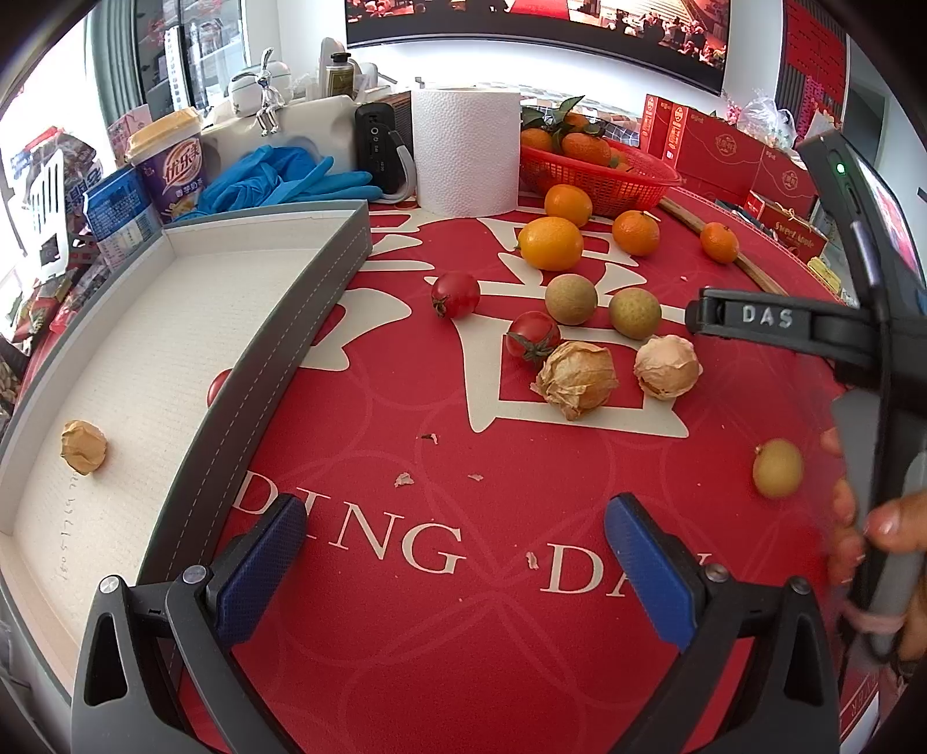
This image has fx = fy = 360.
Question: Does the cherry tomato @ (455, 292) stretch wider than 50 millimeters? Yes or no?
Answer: no

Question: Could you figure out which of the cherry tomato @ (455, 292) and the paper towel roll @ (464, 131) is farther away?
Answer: the paper towel roll

